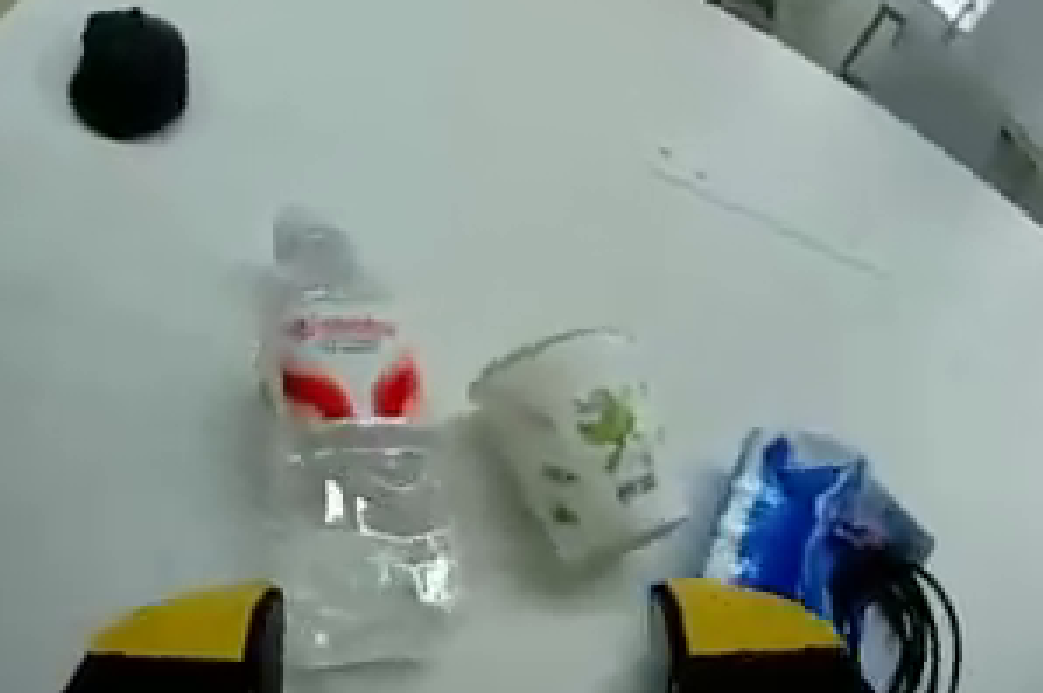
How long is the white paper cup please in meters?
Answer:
0.084 m
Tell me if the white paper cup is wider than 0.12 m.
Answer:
no
